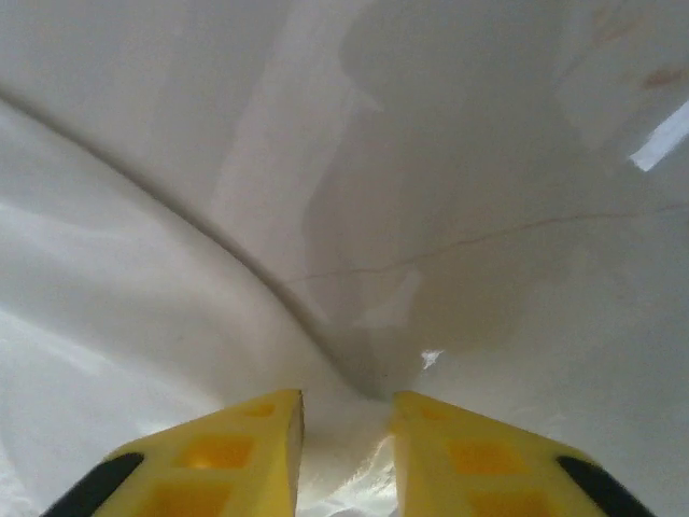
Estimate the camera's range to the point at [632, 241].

7.5 cm.

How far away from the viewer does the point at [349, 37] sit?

6.9 cm.

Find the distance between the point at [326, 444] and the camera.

10.7 cm.

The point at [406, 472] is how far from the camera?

8.2 cm.

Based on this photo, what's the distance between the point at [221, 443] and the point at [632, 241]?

8.0 cm.

